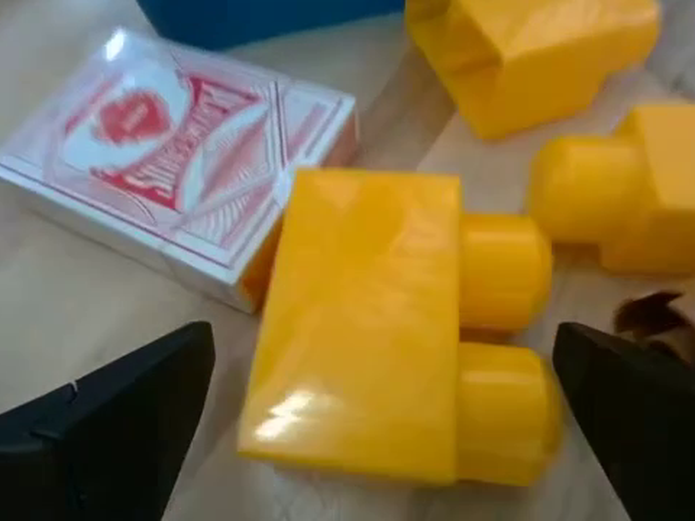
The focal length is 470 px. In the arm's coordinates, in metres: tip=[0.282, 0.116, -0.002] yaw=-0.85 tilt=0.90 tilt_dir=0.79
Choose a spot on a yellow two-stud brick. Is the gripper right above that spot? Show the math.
Yellow two-stud brick: pixel (372, 340)
Where the gripper would land: (389, 346)
Error right in the picture ≈ -0.004 m
Error up in the picture ≈ -0.007 m
Picture right, in the arm's axes = (cos(yaw), sin(yaw)) = (cos(-0.85), sin(-0.85)) = (0.660, -0.751)
Picture up, in the arm's axes = (-sin(yaw), cos(yaw)) = (0.751, 0.660)
Move = error right * picture right + error up * picture up = -0.004 * (0.660, -0.751) + (-0.007) * (0.751, 0.660) = (-0.008, -0.002) m
Target = tip + move = (0.282, 0.116) + (-0.008, -0.002) = (0.274, 0.114) m
Length of the move = sqrt((-0.008)^2 + (-0.002)^2) = 0.008 m
Lined up (within 0.02 m)? 0.008 < 0.02, so yes
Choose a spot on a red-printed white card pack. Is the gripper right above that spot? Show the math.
Red-printed white card pack: pixel (177, 159)
Where the gripper would land: (389, 346)
Error right in the picture ≈ -0.055 m
Error up in the picture ≈ 0.050 m
Picture right, in the arm's axes = (cos(yaw), sin(yaw)) = (cos(-0.85), sin(-0.85)) = (0.660, -0.751)
Picture up, in the arm's axes = (-sin(yaw), cos(yaw)) = (0.751, 0.660)
Move = error right * picture right + error up * picture up = -0.055 * (0.660, -0.751) + 0.050 * (0.751, 0.660) = (0.001, 0.074) m
Target = tip + move = (0.282, 0.116) + (0.001, 0.074) = (0.283, 0.190) m
Length of the move = sqrt(0.001^2 + 0.074^2) = 0.074 m
Lined up (within 0.02 m)? 0.074 >= 0.02, so no
